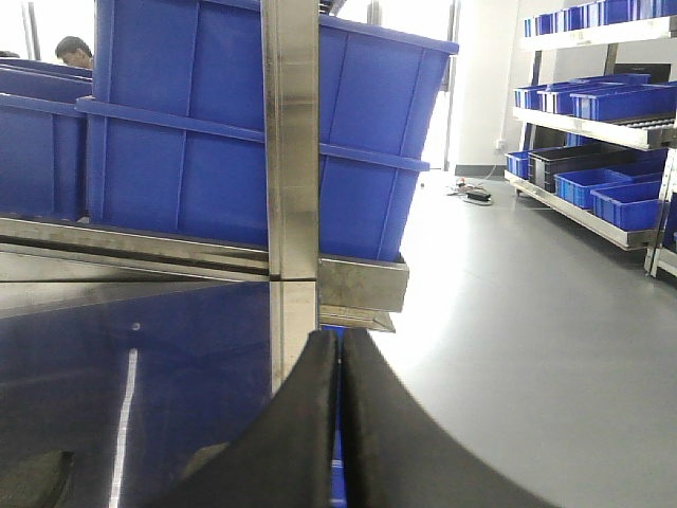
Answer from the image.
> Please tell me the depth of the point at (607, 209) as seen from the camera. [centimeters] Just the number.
336
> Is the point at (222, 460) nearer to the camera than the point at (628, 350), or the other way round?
point at (222, 460)
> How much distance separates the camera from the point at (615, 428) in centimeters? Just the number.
179
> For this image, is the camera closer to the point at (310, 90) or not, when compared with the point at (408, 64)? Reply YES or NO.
YES
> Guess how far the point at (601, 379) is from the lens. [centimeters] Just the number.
208
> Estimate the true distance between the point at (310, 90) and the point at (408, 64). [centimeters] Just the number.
17
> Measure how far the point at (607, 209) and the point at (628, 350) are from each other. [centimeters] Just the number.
136
